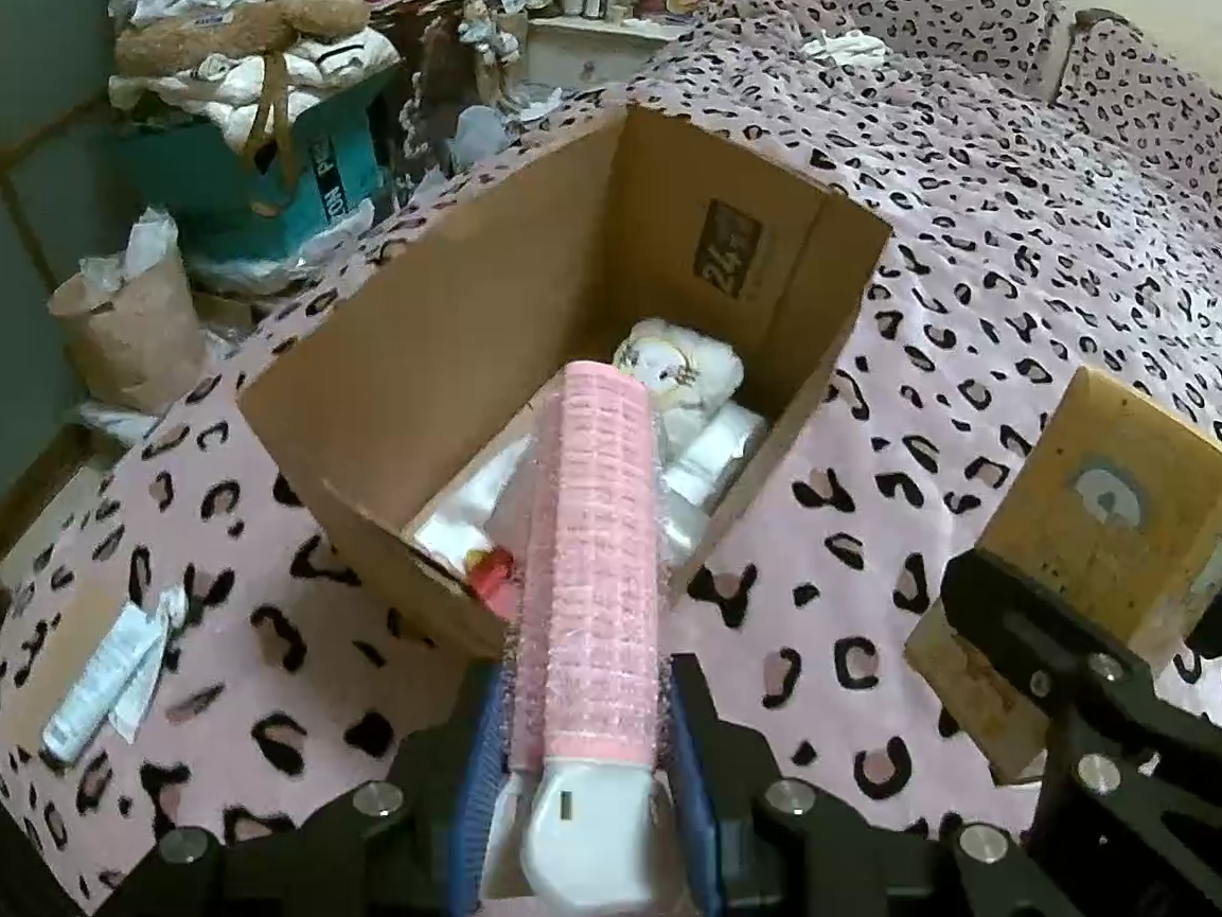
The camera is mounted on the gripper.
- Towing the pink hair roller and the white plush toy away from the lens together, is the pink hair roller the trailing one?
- yes
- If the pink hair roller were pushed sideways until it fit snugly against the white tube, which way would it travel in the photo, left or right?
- left
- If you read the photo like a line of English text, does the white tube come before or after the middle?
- before
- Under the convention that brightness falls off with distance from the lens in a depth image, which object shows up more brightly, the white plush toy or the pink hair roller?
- the pink hair roller
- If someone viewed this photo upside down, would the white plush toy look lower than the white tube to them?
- yes
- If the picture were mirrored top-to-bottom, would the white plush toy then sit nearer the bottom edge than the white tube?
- yes
